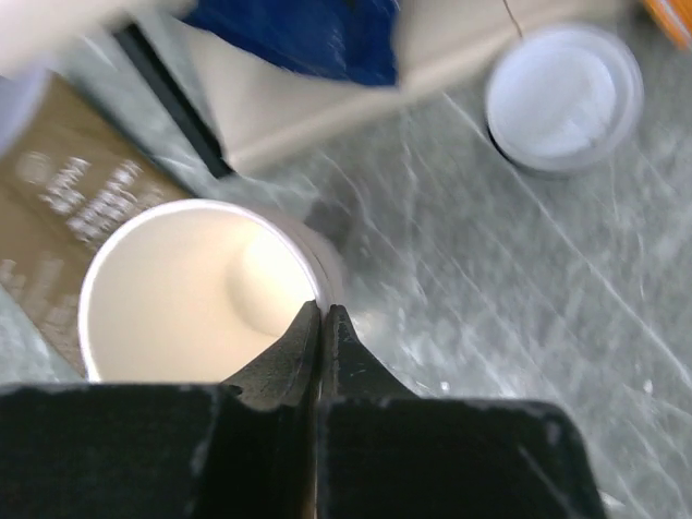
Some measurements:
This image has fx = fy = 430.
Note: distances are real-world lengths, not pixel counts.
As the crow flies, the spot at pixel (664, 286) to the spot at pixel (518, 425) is 341 millimeters.
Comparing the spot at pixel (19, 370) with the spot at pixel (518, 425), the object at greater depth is the spot at pixel (19, 370).
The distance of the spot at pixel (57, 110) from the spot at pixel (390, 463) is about 433 millimeters.
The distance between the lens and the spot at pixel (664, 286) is 299 millimeters.
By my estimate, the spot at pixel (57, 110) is 357 millimeters from the camera.
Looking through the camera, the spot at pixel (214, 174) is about 341 millimeters away.
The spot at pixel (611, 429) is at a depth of 306 millimeters.
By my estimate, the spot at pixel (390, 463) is 31 millimeters from the camera.
